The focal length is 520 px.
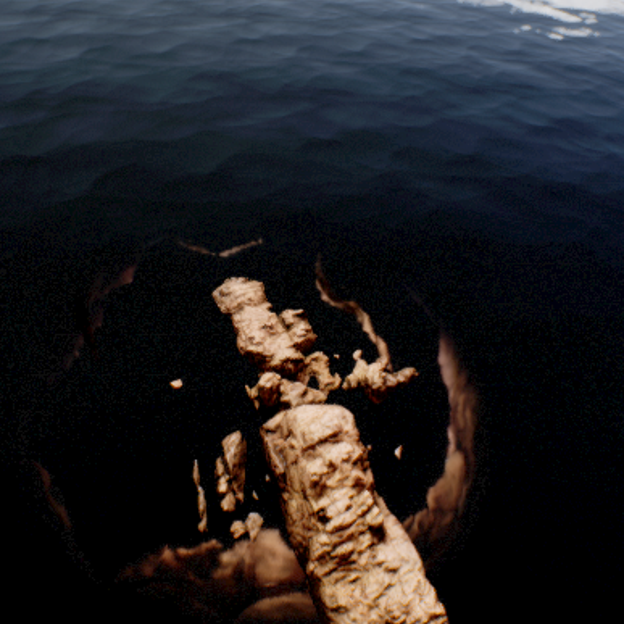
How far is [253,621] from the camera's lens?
659 inches

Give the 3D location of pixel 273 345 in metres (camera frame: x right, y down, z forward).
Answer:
(-1.73, 1.35, 22.55)

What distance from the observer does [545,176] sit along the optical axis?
37.8m

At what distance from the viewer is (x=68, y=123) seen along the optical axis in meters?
32.8

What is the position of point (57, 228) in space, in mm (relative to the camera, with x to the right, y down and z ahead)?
(-13512, -4410, 25870)

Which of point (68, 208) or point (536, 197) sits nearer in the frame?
point (68, 208)

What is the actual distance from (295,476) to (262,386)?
3.75 m

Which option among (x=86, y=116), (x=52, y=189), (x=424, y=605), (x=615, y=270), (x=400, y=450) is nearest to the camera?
(x=424, y=605)

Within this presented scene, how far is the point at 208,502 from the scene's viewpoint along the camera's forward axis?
18.6 meters

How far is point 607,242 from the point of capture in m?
33.4

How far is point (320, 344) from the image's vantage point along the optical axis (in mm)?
24013

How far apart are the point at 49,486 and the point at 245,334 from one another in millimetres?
9240

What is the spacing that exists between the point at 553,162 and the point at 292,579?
115ft

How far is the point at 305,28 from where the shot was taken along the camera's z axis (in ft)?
173

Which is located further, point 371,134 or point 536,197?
point 371,134

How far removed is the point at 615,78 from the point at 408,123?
30.2 m

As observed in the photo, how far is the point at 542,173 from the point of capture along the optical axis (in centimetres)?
3810

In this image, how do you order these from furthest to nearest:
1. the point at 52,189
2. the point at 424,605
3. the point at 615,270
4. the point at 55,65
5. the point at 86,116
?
the point at 55,65 > the point at 86,116 > the point at 615,270 > the point at 52,189 > the point at 424,605

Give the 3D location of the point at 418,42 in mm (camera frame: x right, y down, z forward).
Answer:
(11775, -29753, 54458)

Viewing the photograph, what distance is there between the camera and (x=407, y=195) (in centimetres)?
3328

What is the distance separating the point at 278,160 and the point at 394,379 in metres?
17.9

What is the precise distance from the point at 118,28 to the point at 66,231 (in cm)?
3106
